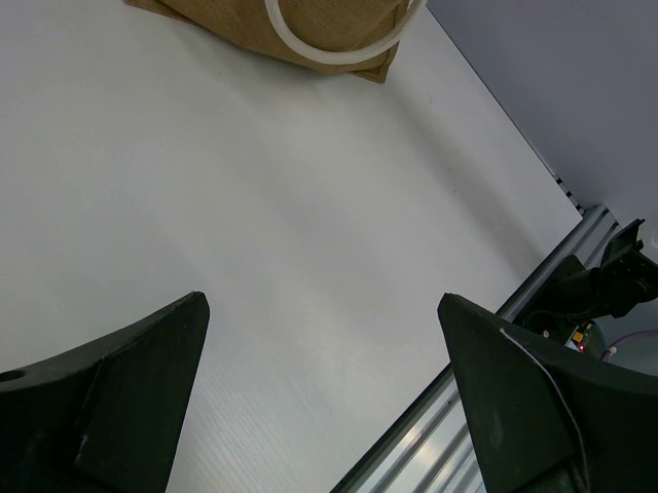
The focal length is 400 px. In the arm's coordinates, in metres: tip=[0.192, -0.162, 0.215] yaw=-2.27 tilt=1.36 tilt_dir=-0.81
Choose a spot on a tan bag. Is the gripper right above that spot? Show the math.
Tan bag: at (334, 26)
Spot straight below the gripper: (208, 379)
Error right in the picture ≈ 0.072 m
Error up in the picture ≈ 0.387 m
Picture right, in the arm's axes = (cos(yaw), sin(yaw)) = (cos(-2.27), sin(-2.27)) = (-0.644, -0.765)
Picture up, in the arm's axes = (-sin(yaw), cos(yaw)) = (0.765, -0.644)
Move = error right × picture right + error up × picture up = 0.072 × (-0.644, -0.765) + 0.387 × (0.765, -0.644) = (0.250, -0.304) m
Target = tip + move = (0.192, -0.162) + (0.250, -0.304) = (0.442, -0.466) m
Length of the move = √(0.250² + (-0.304)²) = 0.394 m
Lined up (within 0.02 m)? 0.394 ≥ 0.02, so no
